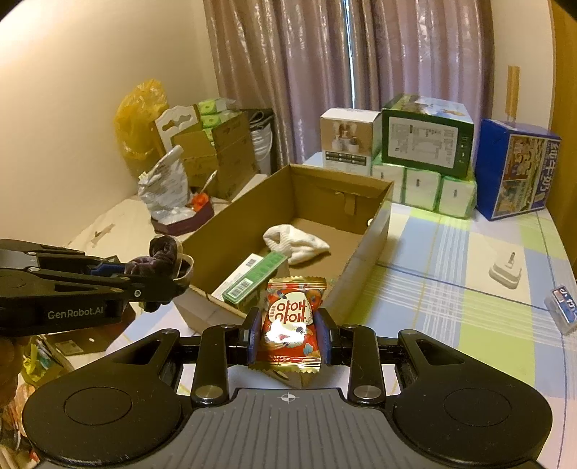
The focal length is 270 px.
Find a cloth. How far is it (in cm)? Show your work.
Position in the image: (297, 245)
Edges: (265, 232), (314, 256)
Size in the image = √((314 - 265)² + (256 - 232)²) = 55 px
Actual size ≈ 9.9 cm
Depth = focal length · actual size / size in the image = 270 · 9.9 / 55 = 48.6 cm
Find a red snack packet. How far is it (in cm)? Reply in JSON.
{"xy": [287, 347], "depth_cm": 12.4}
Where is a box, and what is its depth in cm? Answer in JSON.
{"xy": [427, 134], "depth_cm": 47.1}
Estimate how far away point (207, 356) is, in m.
0.074
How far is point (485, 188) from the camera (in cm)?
50.0
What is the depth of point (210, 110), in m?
1.356
